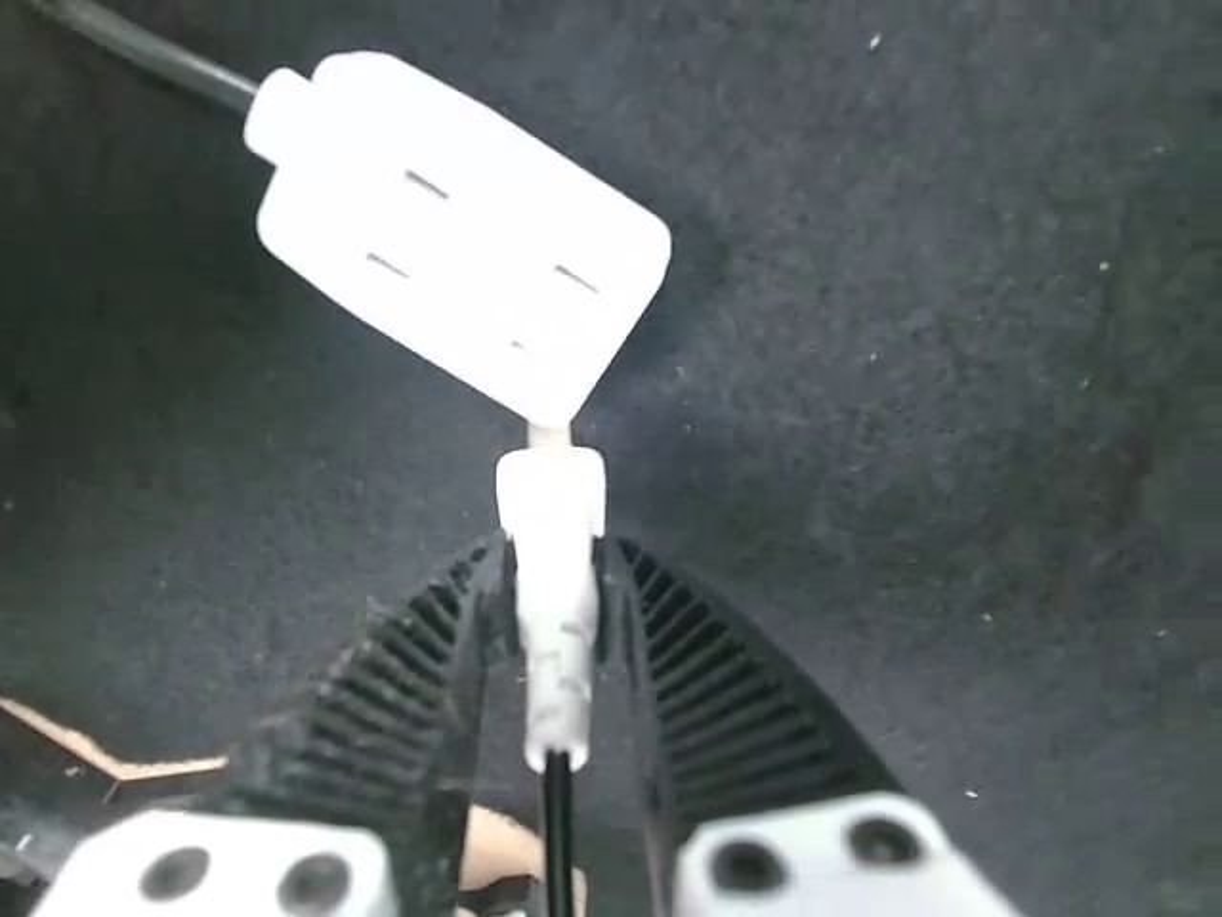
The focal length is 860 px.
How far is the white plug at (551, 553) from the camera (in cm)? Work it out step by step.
Physical size ≈ 4.3 cm
Endpoints: (551, 442), (551, 749)
Apparent size = 749 − 442 = 307 px
Depth = focal length × physical size ÷ apparent size = 860 × 4.3 ÷ 307 = 12.0 cm
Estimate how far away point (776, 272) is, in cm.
12.7
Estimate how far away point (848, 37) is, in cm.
11.3
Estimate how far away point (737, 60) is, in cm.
11.4
